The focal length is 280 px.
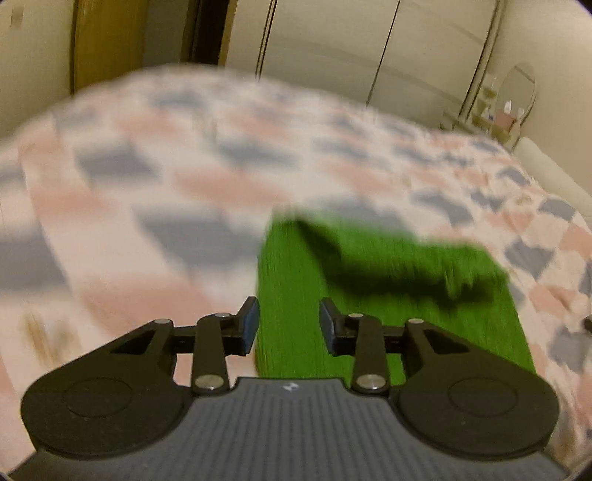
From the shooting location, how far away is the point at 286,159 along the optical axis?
569 millimetres

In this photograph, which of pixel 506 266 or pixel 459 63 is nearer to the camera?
pixel 506 266

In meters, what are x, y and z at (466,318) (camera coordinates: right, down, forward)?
(0.240, 0.113, 0.311)

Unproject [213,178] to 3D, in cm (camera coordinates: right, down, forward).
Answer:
(-13.6, -9.9, 46.3)

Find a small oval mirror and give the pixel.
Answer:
[518, 89]

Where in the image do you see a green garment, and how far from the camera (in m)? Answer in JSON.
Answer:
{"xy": [389, 296], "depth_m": 0.313}

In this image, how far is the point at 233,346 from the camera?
94 mm

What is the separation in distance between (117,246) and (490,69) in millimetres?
2606

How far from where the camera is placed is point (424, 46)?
1.591 meters

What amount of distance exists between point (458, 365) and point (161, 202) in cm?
41.1

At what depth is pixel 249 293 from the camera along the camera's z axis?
29.5cm

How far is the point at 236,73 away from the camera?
1852mm

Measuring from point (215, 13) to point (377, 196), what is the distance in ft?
11.057

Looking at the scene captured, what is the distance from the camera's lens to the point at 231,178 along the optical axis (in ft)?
1.553

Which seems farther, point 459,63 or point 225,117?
point 459,63

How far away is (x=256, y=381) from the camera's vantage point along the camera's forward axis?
61 millimetres

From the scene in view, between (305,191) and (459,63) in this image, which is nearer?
(305,191)

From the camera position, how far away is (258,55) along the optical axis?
69.58 inches

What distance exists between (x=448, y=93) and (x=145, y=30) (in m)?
2.588
